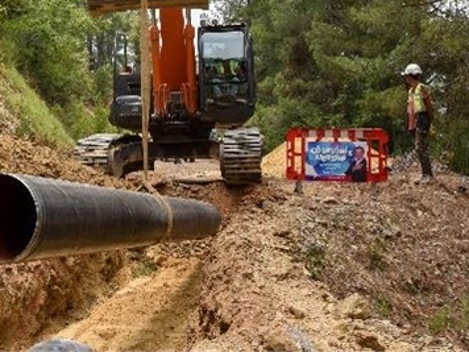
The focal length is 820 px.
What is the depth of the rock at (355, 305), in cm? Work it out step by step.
Endpoints: (337, 309), (369, 309)
True span ≈ 24.8 cm
Span in the image = 369 − 337 = 32 px
Depth = focal length × true span ÷ span in the image = 820 × 24.8 ÷ 32 = 635.5 cm
